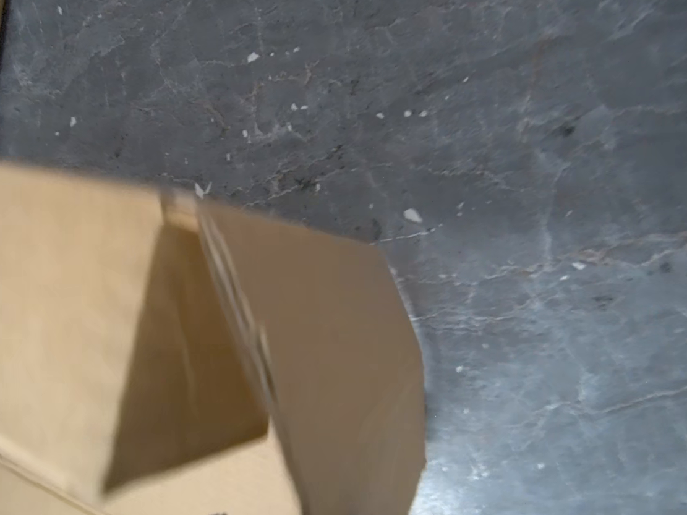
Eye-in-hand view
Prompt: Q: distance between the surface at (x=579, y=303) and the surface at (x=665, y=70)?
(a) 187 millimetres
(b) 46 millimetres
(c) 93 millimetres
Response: (c)

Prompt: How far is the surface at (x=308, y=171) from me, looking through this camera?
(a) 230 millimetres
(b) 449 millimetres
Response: (a)

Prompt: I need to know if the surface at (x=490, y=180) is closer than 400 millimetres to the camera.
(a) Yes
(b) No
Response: (a)

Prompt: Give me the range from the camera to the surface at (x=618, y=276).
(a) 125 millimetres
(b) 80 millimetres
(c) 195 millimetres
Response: (c)

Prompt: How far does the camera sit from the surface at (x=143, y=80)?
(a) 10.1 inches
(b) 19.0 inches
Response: (a)

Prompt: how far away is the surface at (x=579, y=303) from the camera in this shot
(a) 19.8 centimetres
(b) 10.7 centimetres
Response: (a)

